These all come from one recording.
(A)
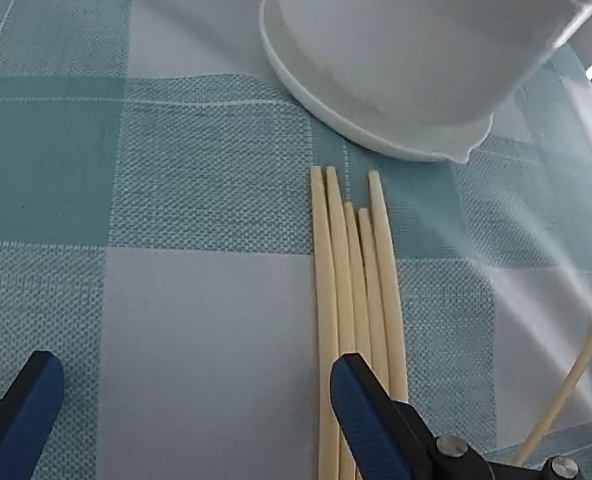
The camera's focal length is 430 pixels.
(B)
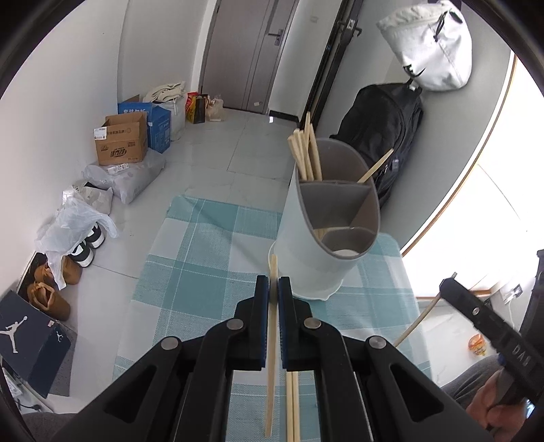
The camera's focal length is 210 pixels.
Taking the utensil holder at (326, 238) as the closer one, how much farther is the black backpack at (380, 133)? Approx. 19 cm
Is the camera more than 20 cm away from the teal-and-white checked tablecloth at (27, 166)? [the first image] No
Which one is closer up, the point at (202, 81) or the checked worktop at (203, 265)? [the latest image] The checked worktop at (203, 265)
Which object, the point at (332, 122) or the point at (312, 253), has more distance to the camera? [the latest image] The point at (332, 122)
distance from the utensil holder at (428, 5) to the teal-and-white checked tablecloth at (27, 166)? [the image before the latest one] Approx. 14 cm
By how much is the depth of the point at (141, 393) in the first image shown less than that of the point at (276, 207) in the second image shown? 95 cm
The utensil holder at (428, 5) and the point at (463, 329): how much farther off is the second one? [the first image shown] Approx. 5 cm
